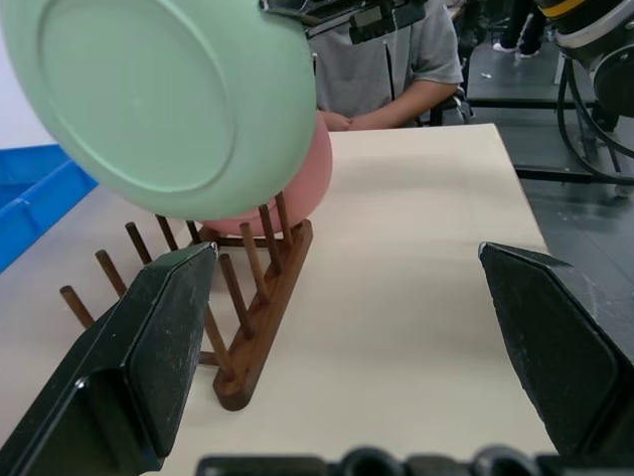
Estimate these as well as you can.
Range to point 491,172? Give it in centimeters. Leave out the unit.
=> 47.9
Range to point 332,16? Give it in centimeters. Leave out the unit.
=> 21.1
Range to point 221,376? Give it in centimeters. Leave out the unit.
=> 27.1
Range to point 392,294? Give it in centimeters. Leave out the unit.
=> 33.5
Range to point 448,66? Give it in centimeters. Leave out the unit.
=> 94.6
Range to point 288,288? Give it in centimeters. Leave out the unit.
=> 34.6
